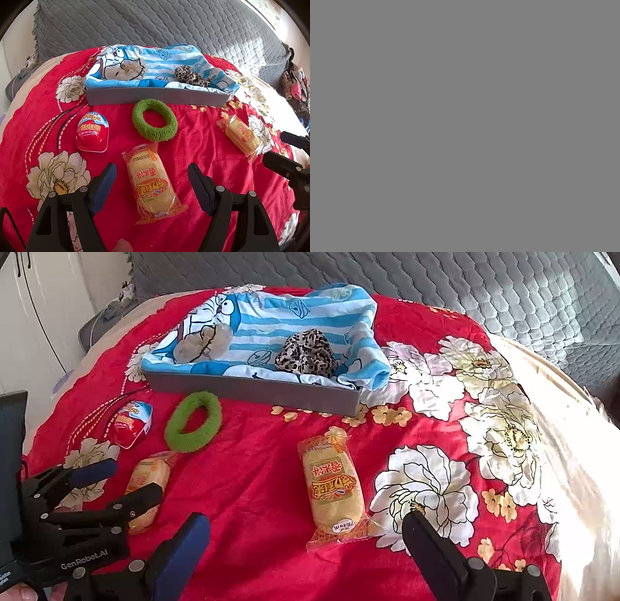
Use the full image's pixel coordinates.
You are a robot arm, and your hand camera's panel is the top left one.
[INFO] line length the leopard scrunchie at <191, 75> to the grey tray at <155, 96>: 3.6 in
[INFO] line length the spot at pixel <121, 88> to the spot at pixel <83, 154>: 4.8 in
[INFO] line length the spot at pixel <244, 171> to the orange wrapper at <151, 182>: 6.2 in
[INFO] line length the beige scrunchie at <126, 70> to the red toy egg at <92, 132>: 5.8 in
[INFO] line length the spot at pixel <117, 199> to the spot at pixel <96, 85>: 6.9 in
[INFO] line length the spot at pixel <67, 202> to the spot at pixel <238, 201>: 4.7 in
